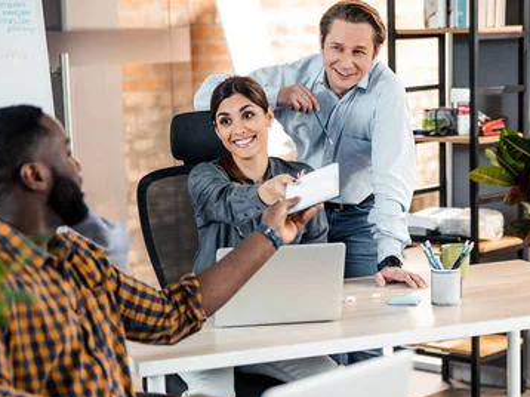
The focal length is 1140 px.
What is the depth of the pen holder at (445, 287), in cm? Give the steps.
Opposite edges: (445, 269), (445, 305)
True span parallel to the image plane ≈ 9.9 cm
Span in the image = 305 - 269 = 36 px
Depth = focal length · true span / span in the image = 1140 · 9.9 / 36 = 313.5 cm
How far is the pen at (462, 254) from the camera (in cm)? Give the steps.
Opposite edges: (471, 240), (457, 269)
True span parallel to the image plane ≈ 8.8 cm
Span in the image = √((471 - 457)² + (269 - 240)²) = 32 px
Depth = focal length · true span / span in the image = 1140 · 8.8 / 32 = 313.5 cm
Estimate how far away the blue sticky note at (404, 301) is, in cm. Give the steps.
Opposite edges: (387, 301), (420, 301)
True span parallel to the image plane ≈ 8.9 cm
Span in the image = 420 - 387 = 33 px
Depth = focal length · true span / span in the image = 1140 · 8.9 / 33 = 307.5 cm
